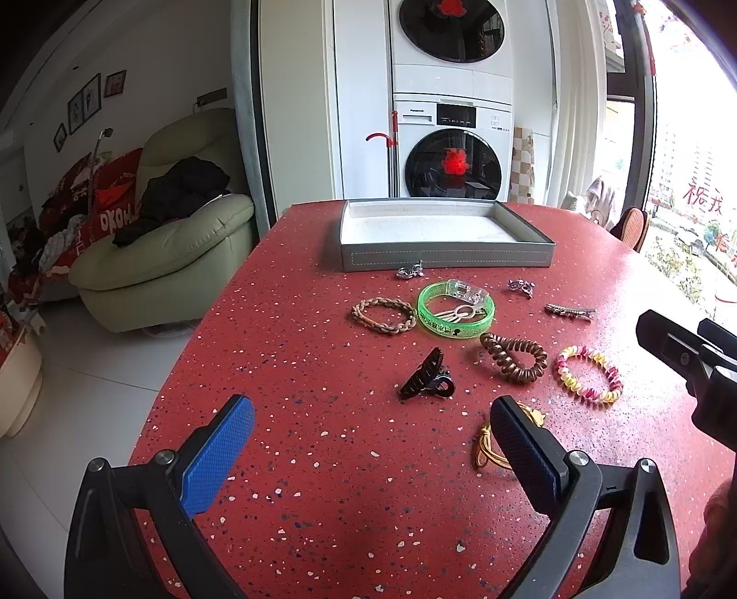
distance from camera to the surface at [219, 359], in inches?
Estimated at 9.3 in.
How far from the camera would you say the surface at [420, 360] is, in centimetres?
I'd estimate 22.5 cm.
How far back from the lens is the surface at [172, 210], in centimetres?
It's roughly 92.3 cm from the lens.
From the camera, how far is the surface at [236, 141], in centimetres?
Maybe 116.7 cm.
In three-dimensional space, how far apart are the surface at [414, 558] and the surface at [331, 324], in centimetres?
About 20.8 cm.
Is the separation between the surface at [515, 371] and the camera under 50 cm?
Yes.
